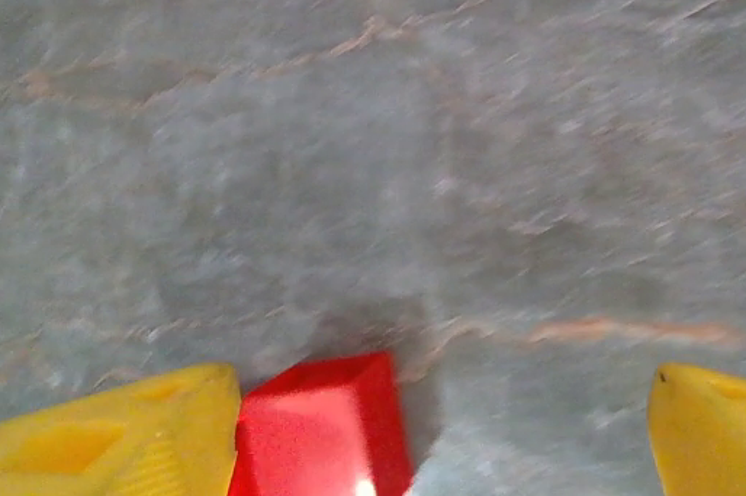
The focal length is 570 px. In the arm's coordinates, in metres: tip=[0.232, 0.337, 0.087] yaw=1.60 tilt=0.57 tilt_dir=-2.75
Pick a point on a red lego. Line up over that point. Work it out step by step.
Red lego: pixel (322, 454)
Where the gripper would land: (499, 317)
Error right in the picture: about -0.041 m
Error up in the picture: about -0.031 m
Picture right, in the arm's axes = (cos(yaw), sin(yaw)) = (cos(1.60), sin(1.60)) = (-0.029, 1.000)
Picture up, in the arm's axes = (-sin(yaw), cos(yaw)) = (-1.000, -0.029)
Move = error right * picture right + error up * picture up = -0.041 * (-0.029, 1.000) + (-0.031) * (-1.000, -0.029) = (0.032, -0.040) m
New position = tip + move = (0.232, 0.337) + (0.032, -0.040) = (0.264, 0.297) m
Length of the move = sqrt(0.032^2 + (-0.040)^2) = 0.051 m
Lined up before moving (within 0.02 m)? 0.051 >= 0.02, so no
